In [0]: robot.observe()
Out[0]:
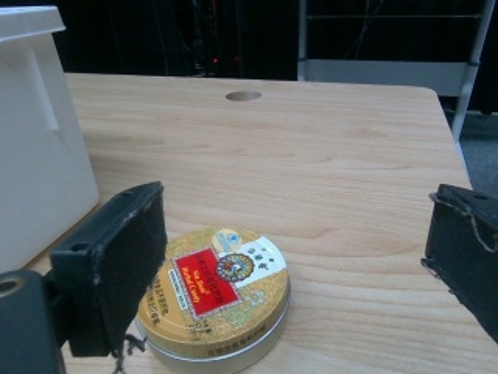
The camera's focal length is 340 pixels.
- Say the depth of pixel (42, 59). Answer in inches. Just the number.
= 7.2
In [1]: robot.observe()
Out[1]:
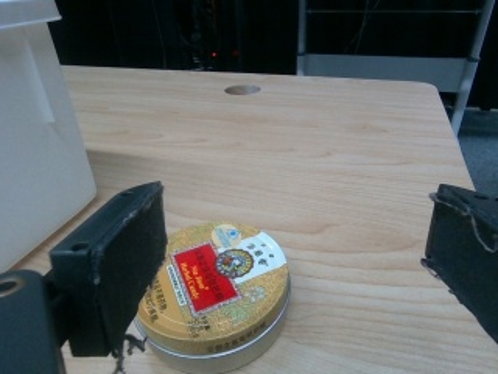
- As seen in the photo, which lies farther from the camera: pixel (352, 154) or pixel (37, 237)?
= pixel (352, 154)
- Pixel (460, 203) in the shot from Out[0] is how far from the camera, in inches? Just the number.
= 3.2
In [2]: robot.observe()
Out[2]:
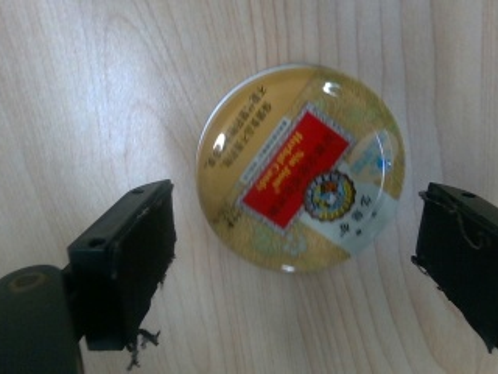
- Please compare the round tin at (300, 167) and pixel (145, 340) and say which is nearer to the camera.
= round tin at (300, 167)
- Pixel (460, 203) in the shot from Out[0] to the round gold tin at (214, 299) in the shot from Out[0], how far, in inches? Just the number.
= 4.0
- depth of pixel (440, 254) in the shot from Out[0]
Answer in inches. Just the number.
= 3.5
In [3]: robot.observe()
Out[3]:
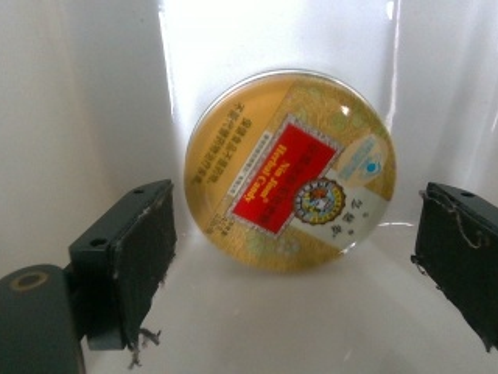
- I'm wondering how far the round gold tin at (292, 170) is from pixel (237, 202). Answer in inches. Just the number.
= 0.8
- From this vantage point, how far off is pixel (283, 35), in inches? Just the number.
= 4.6
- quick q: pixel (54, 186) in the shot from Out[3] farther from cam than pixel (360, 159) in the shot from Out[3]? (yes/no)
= yes
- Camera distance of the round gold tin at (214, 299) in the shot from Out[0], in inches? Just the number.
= 5.6
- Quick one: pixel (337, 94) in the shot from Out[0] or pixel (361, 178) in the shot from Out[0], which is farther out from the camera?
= pixel (337, 94) in the shot from Out[0]
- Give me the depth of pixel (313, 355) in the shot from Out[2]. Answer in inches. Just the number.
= 6.4
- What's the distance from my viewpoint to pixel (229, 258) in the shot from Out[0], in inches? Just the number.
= 6.4
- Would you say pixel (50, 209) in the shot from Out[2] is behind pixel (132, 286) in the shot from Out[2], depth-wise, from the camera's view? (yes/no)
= yes
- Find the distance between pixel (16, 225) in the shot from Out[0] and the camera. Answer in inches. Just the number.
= 7.2
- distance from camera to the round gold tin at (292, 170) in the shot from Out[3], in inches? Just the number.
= 4.1
